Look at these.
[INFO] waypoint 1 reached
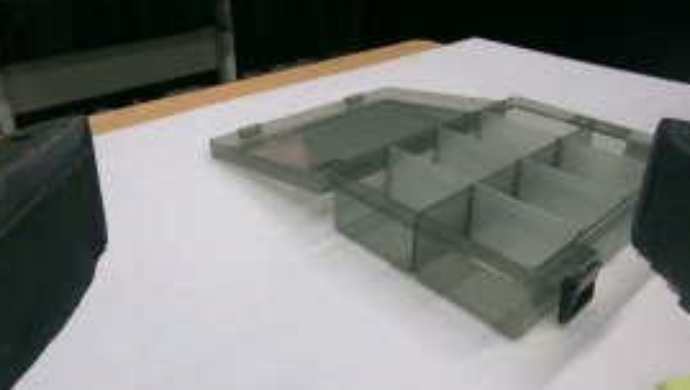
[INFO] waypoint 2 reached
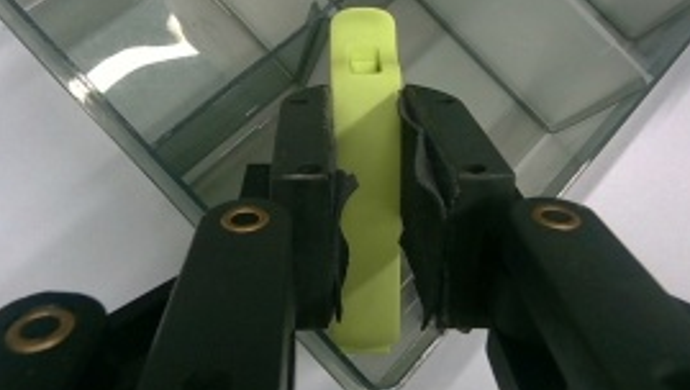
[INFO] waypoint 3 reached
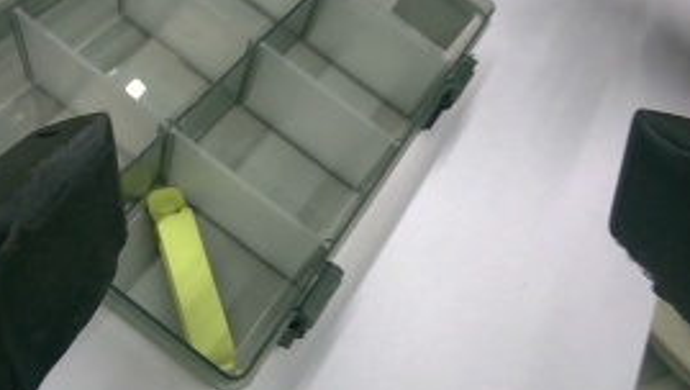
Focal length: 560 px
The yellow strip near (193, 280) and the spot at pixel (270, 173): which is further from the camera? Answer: The spot at pixel (270, 173)
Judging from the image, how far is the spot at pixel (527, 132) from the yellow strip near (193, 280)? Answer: Roughly 18.5 centimetres
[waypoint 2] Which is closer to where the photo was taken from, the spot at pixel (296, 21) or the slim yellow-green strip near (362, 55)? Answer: The slim yellow-green strip near (362, 55)
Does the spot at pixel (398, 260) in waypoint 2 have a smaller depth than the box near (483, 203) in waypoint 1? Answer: Yes
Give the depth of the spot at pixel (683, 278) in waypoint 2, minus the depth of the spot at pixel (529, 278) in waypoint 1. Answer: -6.6 centimetres
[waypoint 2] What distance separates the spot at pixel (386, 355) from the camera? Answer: Roughly 10.7 centimetres
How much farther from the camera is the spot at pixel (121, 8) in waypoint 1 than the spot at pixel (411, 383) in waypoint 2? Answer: 180.8 centimetres
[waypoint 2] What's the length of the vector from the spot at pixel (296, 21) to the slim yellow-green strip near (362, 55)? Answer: Roughly 4.1 centimetres
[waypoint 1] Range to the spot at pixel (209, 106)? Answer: Roughly 56.2 centimetres
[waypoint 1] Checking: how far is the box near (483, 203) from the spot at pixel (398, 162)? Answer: Roughly 6.3 centimetres
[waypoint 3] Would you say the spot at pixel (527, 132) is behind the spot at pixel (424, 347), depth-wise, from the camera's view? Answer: Yes
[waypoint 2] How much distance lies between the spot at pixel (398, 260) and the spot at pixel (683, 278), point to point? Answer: Roughly 12.1 centimetres
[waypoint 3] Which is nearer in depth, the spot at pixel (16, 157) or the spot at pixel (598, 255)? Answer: The spot at pixel (16, 157)
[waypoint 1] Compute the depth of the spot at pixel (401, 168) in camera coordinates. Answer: Roughly 34.4 centimetres
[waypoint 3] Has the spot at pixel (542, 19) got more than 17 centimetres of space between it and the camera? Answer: Yes
